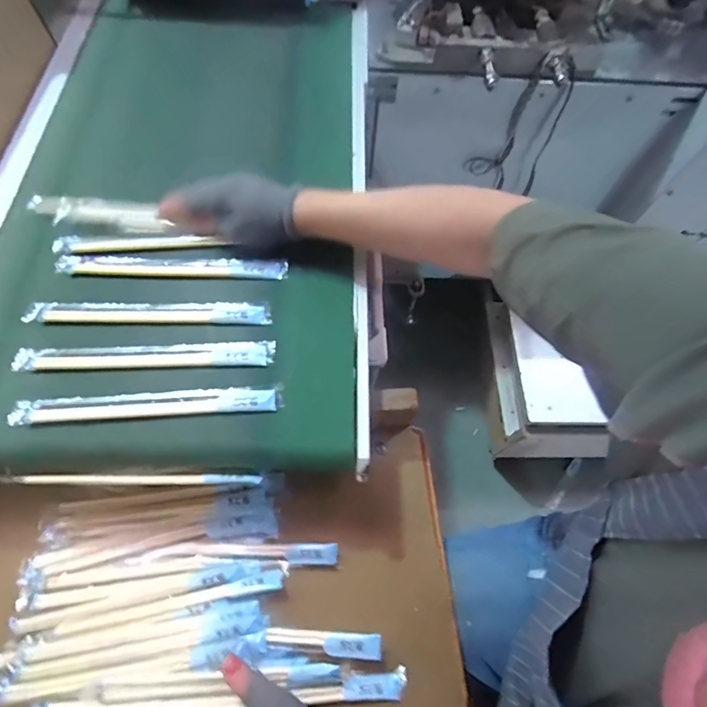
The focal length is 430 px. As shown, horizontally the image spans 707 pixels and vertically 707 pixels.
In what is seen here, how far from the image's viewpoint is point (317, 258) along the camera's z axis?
1.490ft

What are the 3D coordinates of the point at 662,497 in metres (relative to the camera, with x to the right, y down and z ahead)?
(0.147, 0.069, 0.204)

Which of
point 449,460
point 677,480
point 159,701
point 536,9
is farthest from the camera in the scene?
point 449,460

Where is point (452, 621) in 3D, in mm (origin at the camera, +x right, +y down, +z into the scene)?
(100, 268, 428)

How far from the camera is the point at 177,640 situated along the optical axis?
39.0 cm

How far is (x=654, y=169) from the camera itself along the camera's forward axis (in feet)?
2.608

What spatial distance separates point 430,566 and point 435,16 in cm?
74.7

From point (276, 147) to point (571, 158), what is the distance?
61.5cm

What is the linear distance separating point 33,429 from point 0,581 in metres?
0.187

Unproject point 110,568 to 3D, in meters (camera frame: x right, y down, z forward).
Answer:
(-0.238, 0.210, 0.419)

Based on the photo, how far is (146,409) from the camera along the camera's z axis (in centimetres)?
37.5

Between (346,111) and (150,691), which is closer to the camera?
(150,691)

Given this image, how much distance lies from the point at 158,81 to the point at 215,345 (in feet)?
1.162

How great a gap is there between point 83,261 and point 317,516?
1.172ft

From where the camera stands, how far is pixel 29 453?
0.369m

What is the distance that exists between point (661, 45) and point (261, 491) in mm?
900

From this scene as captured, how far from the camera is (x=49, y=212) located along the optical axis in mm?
457

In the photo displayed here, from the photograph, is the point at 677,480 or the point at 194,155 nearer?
the point at 677,480

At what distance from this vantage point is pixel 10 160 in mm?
499

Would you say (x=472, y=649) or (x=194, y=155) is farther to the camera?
(x=194, y=155)

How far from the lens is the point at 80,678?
373mm

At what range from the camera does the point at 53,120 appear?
0.512 meters

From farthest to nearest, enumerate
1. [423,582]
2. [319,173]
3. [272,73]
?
[272,73]
[319,173]
[423,582]
